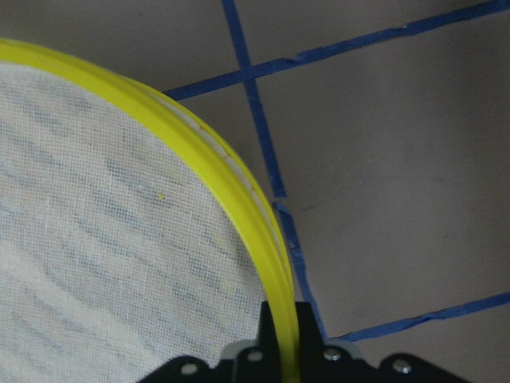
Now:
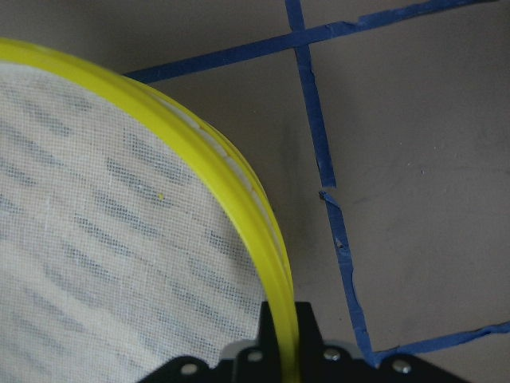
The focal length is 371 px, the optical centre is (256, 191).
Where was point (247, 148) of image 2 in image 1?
hidden
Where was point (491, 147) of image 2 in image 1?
[418, 157]
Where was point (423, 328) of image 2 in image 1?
[370, 316]
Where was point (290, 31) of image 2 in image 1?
[239, 68]
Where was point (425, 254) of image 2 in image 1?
[367, 252]
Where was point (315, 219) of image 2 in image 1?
hidden
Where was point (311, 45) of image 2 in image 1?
[257, 79]
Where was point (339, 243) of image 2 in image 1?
[292, 245]
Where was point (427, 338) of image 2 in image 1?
[374, 325]
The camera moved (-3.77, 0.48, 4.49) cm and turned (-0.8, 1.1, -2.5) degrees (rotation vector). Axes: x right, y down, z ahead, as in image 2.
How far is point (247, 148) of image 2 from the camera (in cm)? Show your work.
Match in image 1: hidden, so can't triangulate
Depth by eye ~ 25.9 cm
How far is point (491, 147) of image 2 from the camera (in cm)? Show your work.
Match in image 1: (418, 157)
Lens distortion: small
With the camera's turn undone = (418, 157) rotated by (0.8, -1.1, 2.5) degrees = (411, 159)
Shift in x = 411 - 491 = -80 px
Pixels from centre = 411 - 256 = 155 px
Depth = (focal length * move right - pixels from centre * move ahead) / shift = (371 * (-3.77) - 155 * 4.49) / (-80) = (-1398.67 - 695.95) / (-80) = -2094.62 / (-80) = 26.2 cm
